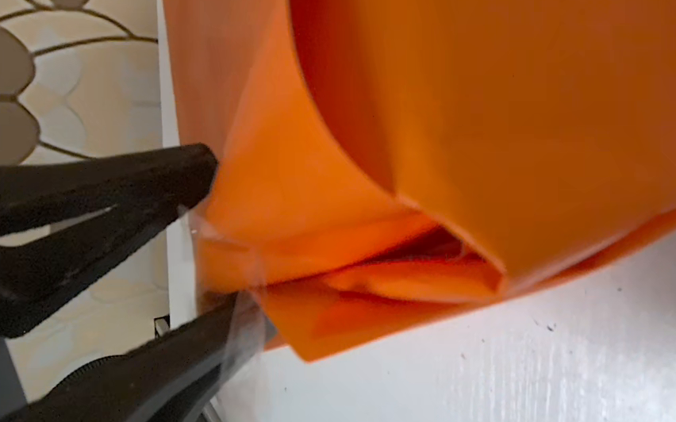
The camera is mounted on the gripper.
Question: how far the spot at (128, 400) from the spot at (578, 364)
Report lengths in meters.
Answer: Around 0.107 m, point to point.

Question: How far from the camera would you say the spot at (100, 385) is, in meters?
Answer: 0.112 m.

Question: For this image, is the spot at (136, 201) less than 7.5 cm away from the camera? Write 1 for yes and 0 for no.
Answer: 0

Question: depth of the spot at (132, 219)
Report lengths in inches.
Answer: That's 6.2 in.

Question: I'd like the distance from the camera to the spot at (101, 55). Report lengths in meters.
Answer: Depth: 0.669 m.

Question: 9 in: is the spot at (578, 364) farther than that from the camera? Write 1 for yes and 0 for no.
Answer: 0

